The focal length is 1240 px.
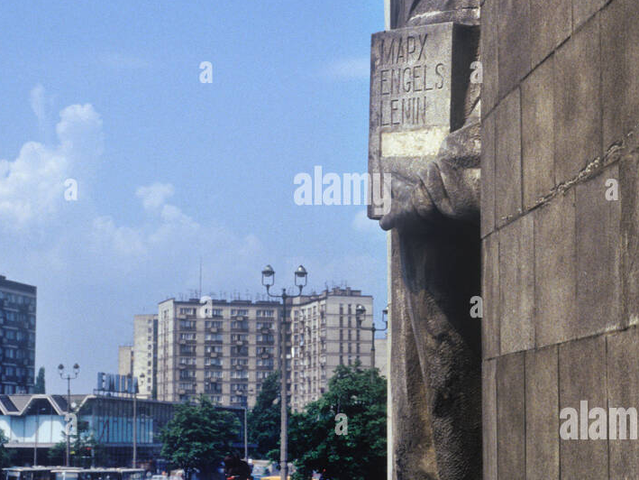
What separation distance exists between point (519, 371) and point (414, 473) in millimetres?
4029

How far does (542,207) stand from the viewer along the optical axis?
272 inches

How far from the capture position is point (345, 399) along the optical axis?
36770 mm

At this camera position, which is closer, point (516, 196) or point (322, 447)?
point (516, 196)

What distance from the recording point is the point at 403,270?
1065 cm

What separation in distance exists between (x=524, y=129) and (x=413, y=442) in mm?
4480

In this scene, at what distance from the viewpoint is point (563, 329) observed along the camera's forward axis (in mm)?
6437

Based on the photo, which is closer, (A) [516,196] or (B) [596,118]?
(B) [596,118]

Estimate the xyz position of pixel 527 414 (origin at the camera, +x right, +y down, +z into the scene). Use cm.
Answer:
(118, 99, 698)

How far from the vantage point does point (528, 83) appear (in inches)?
282

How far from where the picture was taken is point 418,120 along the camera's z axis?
10.3m

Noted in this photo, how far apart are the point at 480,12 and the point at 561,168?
2585 millimetres

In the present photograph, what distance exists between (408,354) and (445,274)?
3.86 feet

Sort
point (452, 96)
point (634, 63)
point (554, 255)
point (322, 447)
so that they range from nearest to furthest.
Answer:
point (634, 63), point (554, 255), point (452, 96), point (322, 447)

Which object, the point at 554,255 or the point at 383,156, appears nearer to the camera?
the point at 554,255

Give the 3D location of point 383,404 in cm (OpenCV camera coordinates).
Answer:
(189, 485, 3650)

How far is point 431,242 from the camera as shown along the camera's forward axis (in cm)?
1002

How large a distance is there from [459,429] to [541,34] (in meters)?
4.11

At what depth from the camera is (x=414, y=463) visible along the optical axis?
431 inches

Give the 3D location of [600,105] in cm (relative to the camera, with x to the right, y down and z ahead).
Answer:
(138, -66, 604)

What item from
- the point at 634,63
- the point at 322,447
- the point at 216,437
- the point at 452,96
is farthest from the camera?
the point at 216,437

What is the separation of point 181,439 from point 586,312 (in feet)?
246

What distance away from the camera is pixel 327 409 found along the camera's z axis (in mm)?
36782
